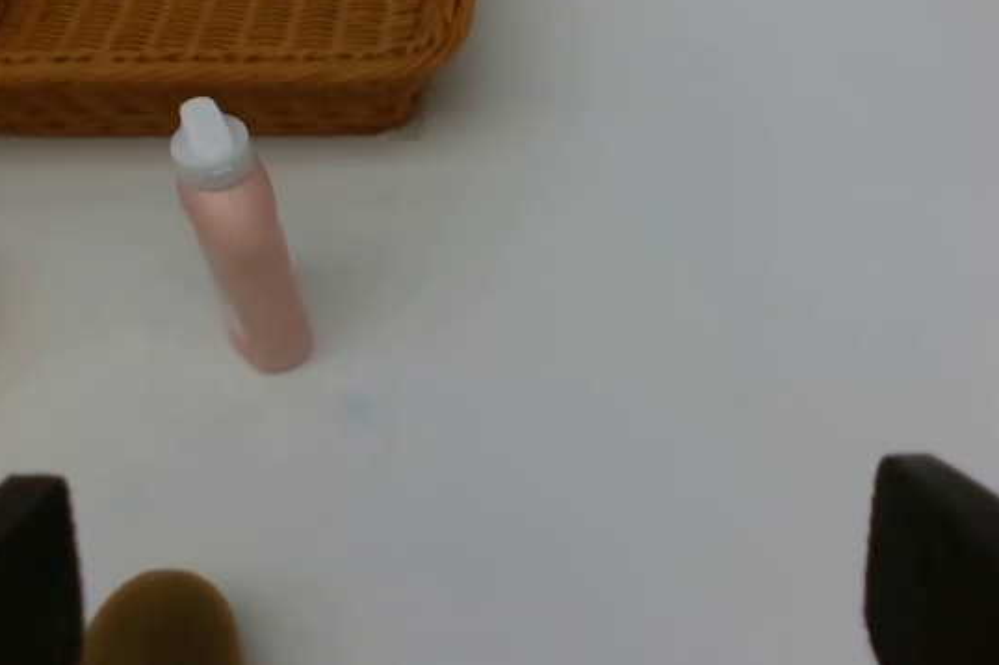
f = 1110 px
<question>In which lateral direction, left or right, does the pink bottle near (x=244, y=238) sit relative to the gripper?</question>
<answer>left</answer>
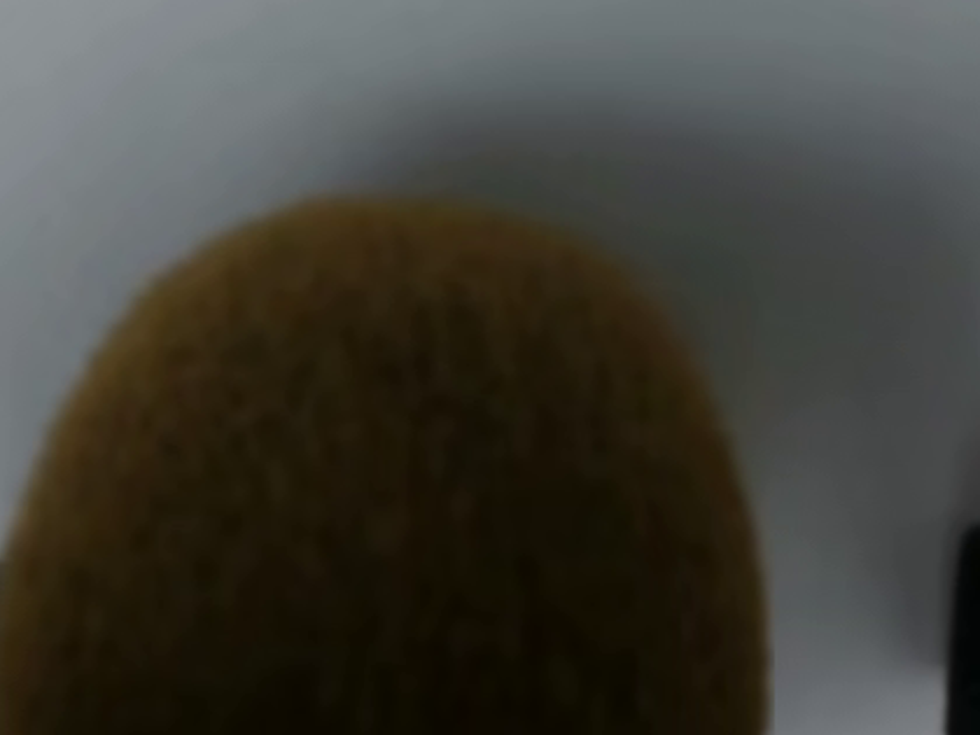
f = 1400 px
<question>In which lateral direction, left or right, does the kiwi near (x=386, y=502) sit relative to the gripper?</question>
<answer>left</answer>
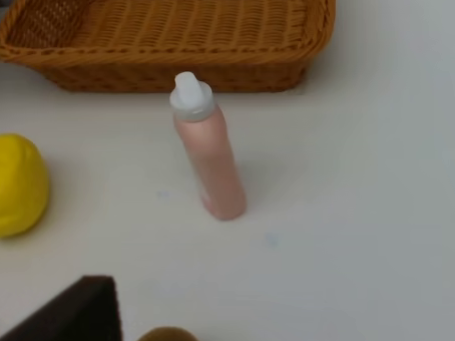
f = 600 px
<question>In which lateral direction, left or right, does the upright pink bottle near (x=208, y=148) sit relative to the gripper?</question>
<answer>left</answer>
